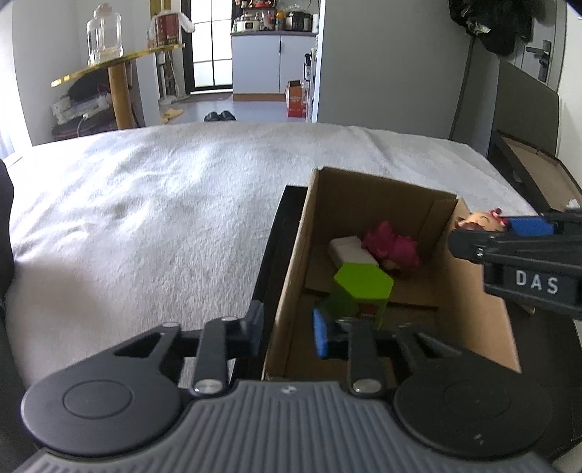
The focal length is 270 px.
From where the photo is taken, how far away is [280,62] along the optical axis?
206.9 centimetres

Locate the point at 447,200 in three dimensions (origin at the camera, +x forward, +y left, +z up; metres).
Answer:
(0.218, -0.149, 0.039)

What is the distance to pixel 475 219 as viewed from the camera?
142mm

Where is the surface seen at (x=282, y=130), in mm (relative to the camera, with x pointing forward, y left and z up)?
(585, 9, 254)

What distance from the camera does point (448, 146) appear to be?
1.841 ft

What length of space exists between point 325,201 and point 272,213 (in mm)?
105

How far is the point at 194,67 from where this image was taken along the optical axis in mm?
2435

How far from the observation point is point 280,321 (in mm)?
126

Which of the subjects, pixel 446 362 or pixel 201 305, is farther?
pixel 201 305

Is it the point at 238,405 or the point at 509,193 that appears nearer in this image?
the point at 238,405

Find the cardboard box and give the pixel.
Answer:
(291, 291)

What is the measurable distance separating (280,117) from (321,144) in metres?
1.61

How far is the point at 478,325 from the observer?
0.15 meters

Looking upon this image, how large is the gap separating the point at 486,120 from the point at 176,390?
1625mm

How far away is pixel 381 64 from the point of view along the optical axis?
115.8cm

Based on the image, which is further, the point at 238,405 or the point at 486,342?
the point at 486,342

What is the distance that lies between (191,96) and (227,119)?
1.24 metres

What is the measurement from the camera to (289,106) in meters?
1.89
